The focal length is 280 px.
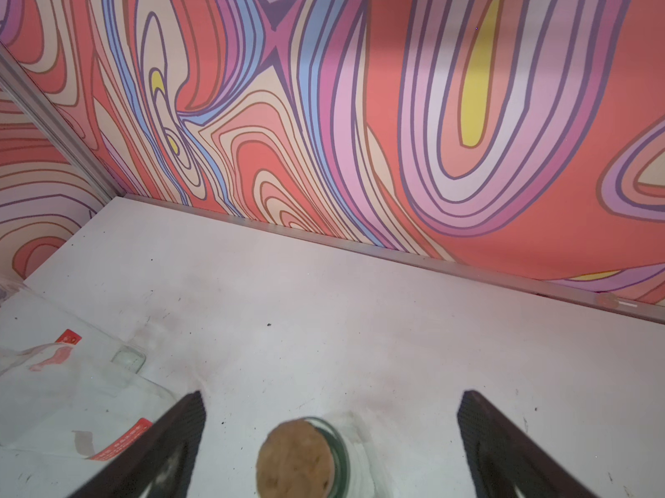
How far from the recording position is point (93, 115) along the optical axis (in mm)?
531

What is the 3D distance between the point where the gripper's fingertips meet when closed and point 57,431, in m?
0.25

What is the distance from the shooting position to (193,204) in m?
0.62

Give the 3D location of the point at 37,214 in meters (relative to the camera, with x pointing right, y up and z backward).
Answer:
(-0.602, 0.066, -0.570)

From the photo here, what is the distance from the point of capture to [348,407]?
0.34 metres

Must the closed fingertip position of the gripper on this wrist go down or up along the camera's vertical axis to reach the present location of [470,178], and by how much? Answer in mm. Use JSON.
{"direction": "up", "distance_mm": 136}

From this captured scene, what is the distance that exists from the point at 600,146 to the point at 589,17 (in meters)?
0.12

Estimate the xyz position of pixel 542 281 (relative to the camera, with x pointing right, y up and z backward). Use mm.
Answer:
(315, -46, -418)

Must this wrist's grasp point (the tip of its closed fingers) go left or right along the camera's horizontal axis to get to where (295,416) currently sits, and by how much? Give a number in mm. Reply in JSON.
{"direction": "left", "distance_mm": 46}

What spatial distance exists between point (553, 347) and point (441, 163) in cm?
25.9

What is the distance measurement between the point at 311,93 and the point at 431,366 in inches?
14.23

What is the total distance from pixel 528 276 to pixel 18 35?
888mm

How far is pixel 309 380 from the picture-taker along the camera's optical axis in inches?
14.37

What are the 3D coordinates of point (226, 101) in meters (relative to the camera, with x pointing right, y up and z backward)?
(-0.156, 0.203, -0.410)

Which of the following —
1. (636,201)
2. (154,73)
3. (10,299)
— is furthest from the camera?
(154,73)

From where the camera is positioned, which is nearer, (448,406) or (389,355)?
(448,406)

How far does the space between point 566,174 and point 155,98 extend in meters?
0.59

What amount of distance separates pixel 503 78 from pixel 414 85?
87mm

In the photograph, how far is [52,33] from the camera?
42.7cm

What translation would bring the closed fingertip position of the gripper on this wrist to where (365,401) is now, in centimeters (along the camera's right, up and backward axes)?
(3.9, -12.4, -24.6)

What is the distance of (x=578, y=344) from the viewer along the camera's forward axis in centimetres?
34.9

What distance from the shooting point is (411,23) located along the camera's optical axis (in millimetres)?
275

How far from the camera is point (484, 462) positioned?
0.08 metres

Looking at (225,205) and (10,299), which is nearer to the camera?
(10,299)

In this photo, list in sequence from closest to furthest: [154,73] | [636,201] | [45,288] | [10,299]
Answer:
1. [10,299]
2. [636,201]
3. [154,73]
4. [45,288]

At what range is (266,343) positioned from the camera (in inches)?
15.81

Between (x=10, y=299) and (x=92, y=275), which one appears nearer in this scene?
(x=10, y=299)
